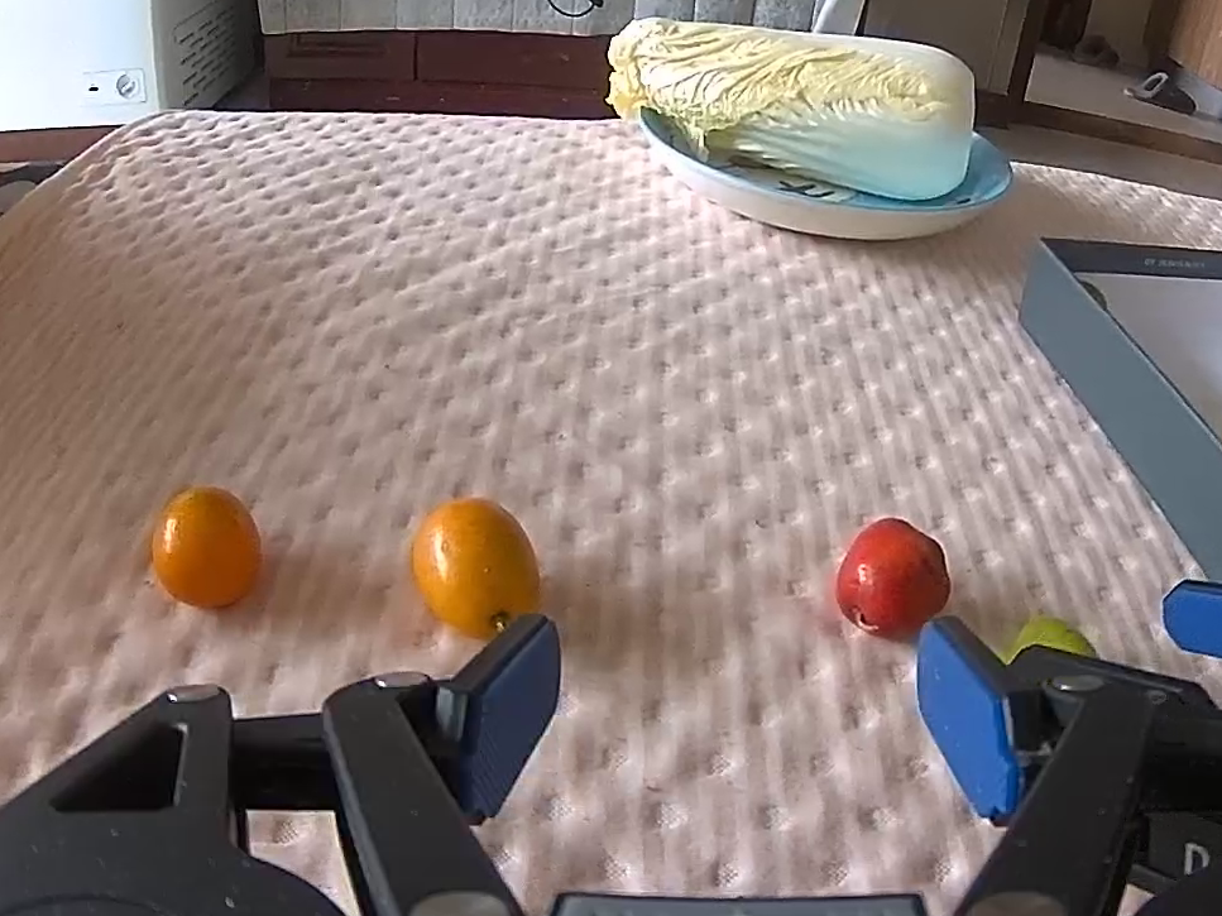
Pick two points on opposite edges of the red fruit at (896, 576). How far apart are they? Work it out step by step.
Real span ≈ 3.1 cm
Edge pixels: (862, 630), (924, 533)
Span in pixels = √((924 - 862)² + (630 - 533)²) = 115 px
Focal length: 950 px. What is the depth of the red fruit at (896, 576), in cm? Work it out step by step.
Depth = focal length × real span / span in pixels = 950 × 3.1 / 115 = 25.6 cm
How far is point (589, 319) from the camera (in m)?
0.373
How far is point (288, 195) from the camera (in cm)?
42.9
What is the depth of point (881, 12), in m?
2.063
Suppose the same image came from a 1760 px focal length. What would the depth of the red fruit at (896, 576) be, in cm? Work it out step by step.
Depth = focal length × real span / span in pixels = 1760 × 3.1 / 115 = 47.4 cm
